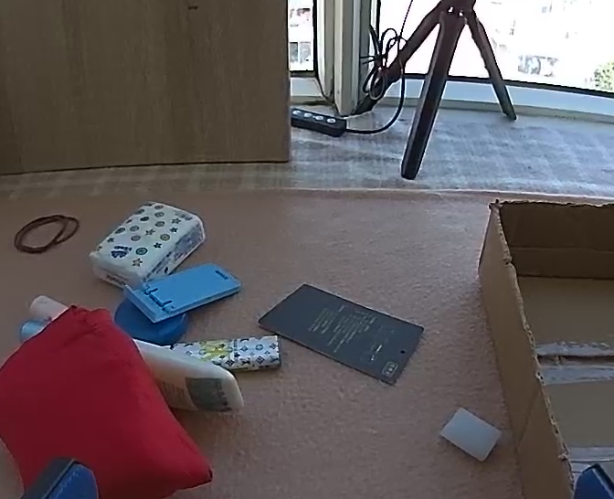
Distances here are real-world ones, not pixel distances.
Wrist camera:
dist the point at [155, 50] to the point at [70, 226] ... 177mm.
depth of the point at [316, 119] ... 588mm.
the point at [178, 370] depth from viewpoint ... 299mm.
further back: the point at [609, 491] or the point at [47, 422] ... The point at [47, 422].
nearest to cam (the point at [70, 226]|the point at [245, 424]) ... The point at [245, 424].
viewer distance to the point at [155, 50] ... 488mm.
